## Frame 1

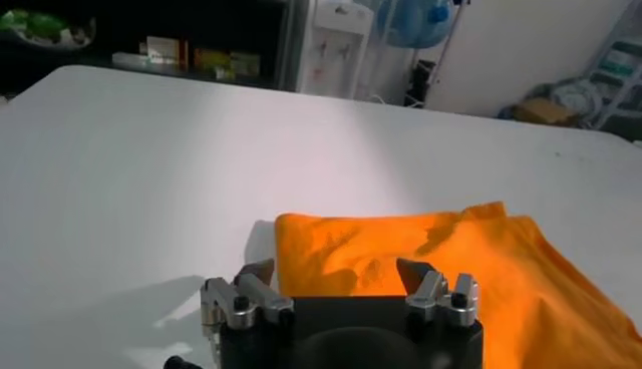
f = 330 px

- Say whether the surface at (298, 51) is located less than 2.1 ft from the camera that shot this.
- no
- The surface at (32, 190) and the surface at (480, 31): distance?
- approximately 7.4 ft
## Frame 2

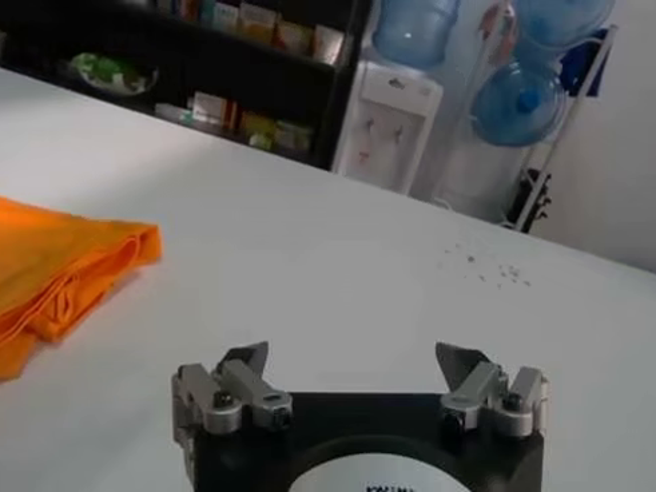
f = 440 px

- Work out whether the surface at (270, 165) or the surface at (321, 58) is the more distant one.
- the surface at (321, 58)
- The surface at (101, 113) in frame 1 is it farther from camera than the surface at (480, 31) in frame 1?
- no
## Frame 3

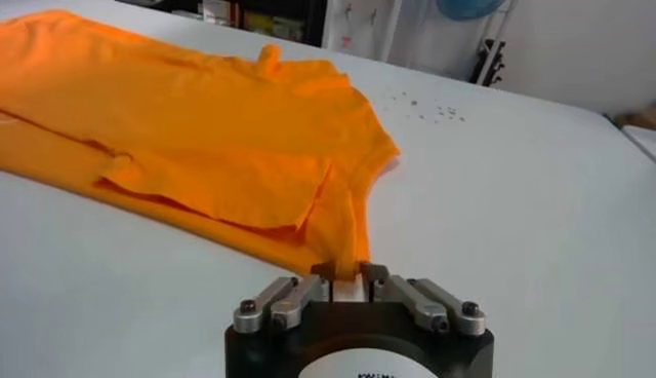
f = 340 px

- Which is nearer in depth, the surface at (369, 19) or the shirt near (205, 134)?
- the shirt near (205, 134)
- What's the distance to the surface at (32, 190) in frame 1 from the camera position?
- approximately 0.9 ft
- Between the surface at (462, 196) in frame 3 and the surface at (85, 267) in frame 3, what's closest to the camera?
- the surface at (85, 267) in frame 3
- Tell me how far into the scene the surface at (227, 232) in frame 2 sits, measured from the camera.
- approximately 1.5 ft
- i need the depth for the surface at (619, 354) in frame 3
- approximately 0.7 ft
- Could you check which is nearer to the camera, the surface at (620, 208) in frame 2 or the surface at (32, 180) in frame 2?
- the surface at (32, 180) in frame 2
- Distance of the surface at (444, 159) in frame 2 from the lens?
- approximately 6.2 ft
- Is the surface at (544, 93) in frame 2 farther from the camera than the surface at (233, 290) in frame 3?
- yes
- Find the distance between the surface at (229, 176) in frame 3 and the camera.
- approximately 0.9 ft
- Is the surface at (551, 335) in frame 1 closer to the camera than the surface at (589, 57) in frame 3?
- yes
